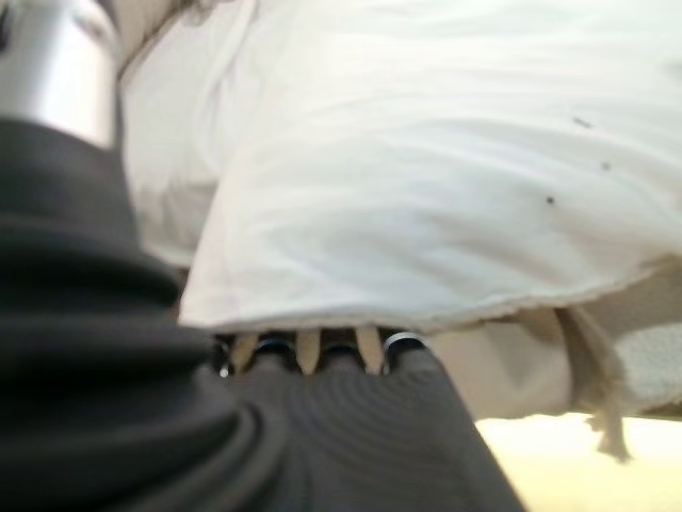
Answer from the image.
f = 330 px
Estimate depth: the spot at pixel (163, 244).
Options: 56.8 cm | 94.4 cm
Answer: 56.8 cm
